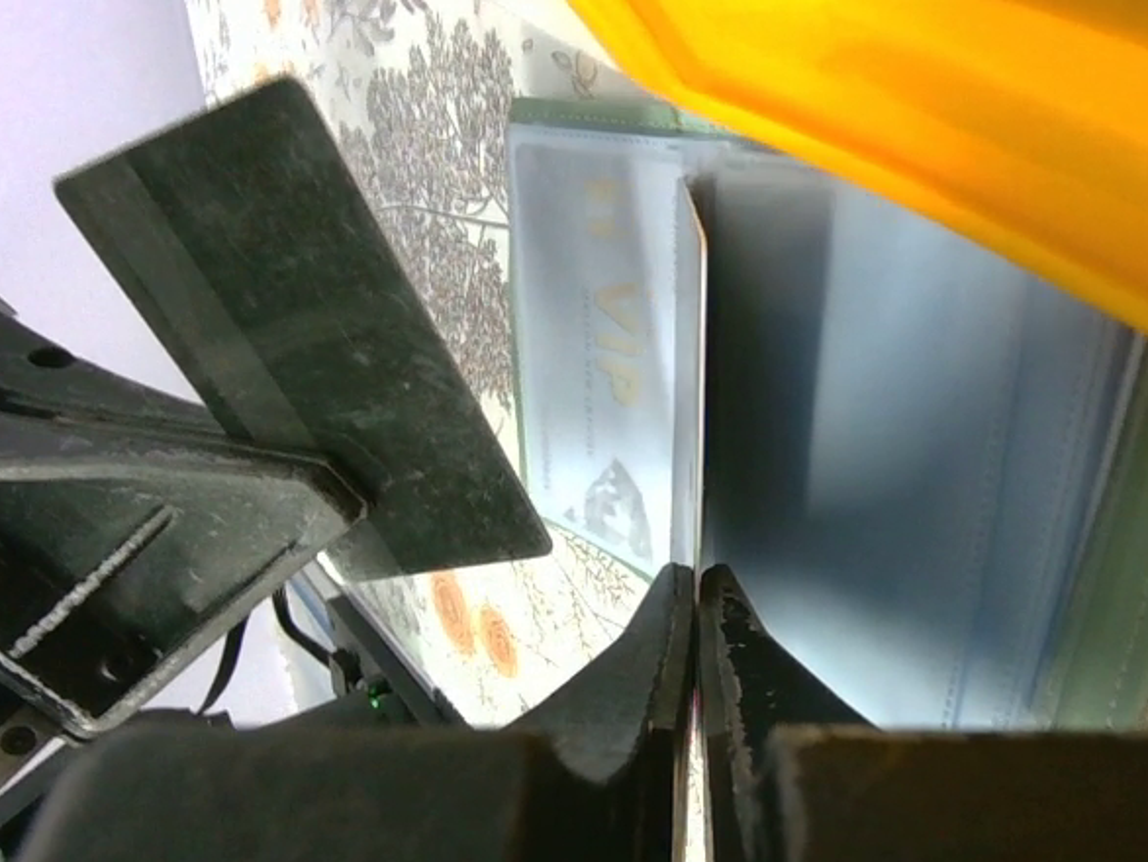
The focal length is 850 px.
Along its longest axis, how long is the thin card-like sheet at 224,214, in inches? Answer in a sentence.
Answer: Judging from the image, the thin card-like sheet at 224,214 is about 3.3 inches long.
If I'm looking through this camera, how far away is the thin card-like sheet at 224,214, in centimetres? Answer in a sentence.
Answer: From where the picture was taken, the thin card-like sheet at 224,214 is about 12.7 centimetres away.
